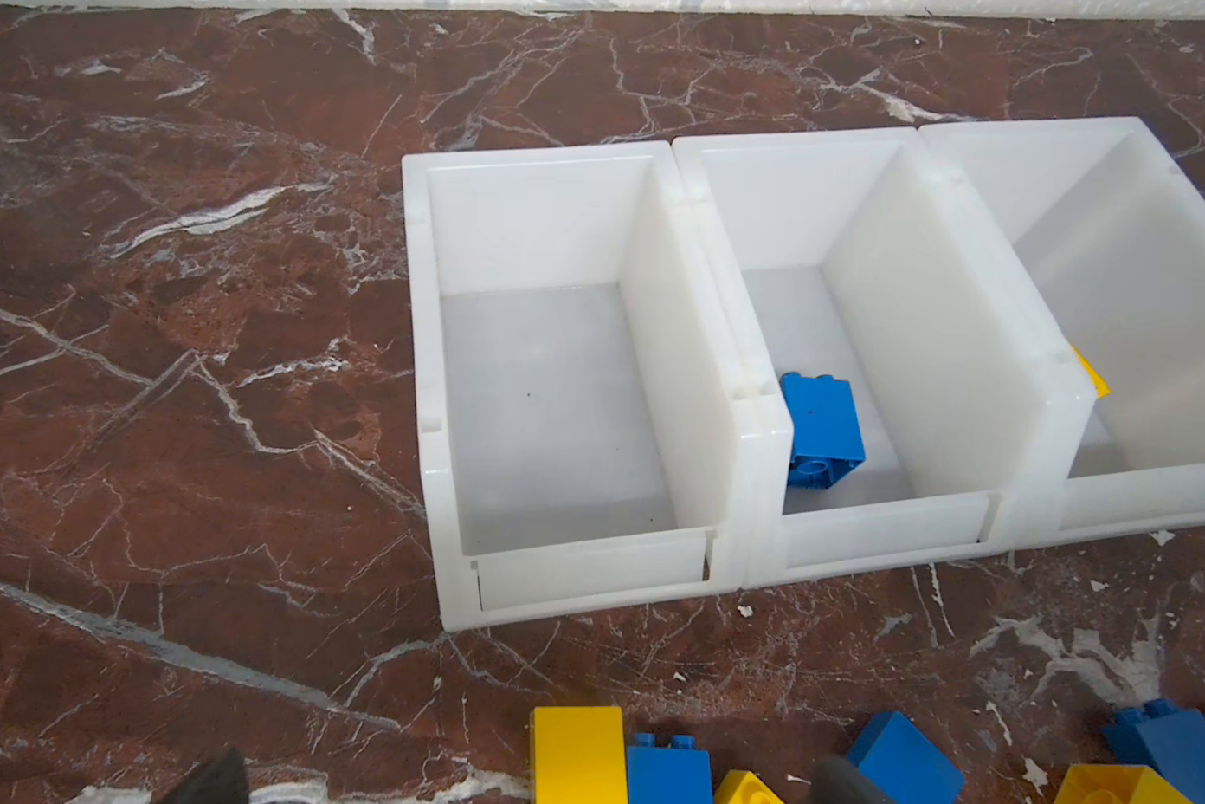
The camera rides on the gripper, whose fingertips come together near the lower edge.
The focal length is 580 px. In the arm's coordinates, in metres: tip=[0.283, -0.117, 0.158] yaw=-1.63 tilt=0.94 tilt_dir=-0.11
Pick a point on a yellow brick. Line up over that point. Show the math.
Yellow brick: at (581, 796)
Spot straight below the gripper: (493, 783)
Gap right in the image ~ 0.028 m
Gap up in the image ~ -0.003 m
Image right, in the arm's axes = (cos(yaw), sin(yaw)) = (cos(-1.63), sin(-1.63)) = (-0.059, -0.998)
Image up, in the arm's axes = (-sin(yaw), cos(yaw)) = (0.998, -0.059)
Move = gap right * image right + gap up * image up = 0.028 * (-0.059, -0.998) + (-0.003) * (0.998, -0.059) = (-0.005, -0.028) m
Target = tip + move = (0.283, -0.117) + (-0.005, -0.028) = (0.278, -0.145) m
Length of the move = sqrt((-0.005)**2 + (-0.028)**2) = 0.028 m
Already lined up (within 0.02 m)? 0.028 >= 0.02, so no
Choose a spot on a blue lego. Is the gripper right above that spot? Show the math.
Blue lego: at (898, 760)
Spot straight below the gripper: (493, 783)
Gap right in the image ~ 0.155 m
Gap up in the image ~ 0.007 m
Image right, in the arm's axes = (cos(yaw), sin(yaw)) = (cos(-1.63), sin(-1.63)) = (-0.059, -0.998)
Image up, in the arm's axes = (-sin(yaw), cos(yaw)) = (0.998, -0.059)
Move = gap right * image right + gap up * image up = 0.155 * (-0.059, -0.998) + 0.007 * (0.998, -0.059) = (-0.002, -0.155) m
Target = tip + move = (0.283, -0.117) + (-0.002, -0.155) = (0.281, -0.272) m
Length of the move = sqrt((-0.002)**2 + (-0.155)**2) = 0.155 m
Lined up (within 0.02 m)? 0.155 >= 0.02, so no
